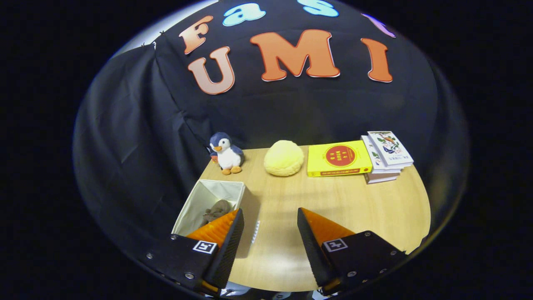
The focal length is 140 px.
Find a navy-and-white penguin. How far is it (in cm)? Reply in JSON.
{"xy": [226, 153], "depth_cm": 61.8}
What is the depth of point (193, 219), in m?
0.356
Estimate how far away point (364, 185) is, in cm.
42.4
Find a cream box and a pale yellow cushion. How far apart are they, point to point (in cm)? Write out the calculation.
Cream box: at (195, 204), depth ~ 38.8 cm
Pale yellow cushion: at (284, 158), depth ~ 51.2 cm
Offset across the image ~ 35.5 cm
Depth offset = 51.2 - 38.8 = 12.4 cm
Distance = sqrt(offset across the image**2 + depth offset**2) = sqrt(35.5**2 + 12.4**2) = 37.6 cm
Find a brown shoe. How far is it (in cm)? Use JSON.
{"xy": [216, 210], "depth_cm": 41.4}
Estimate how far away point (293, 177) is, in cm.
55.4
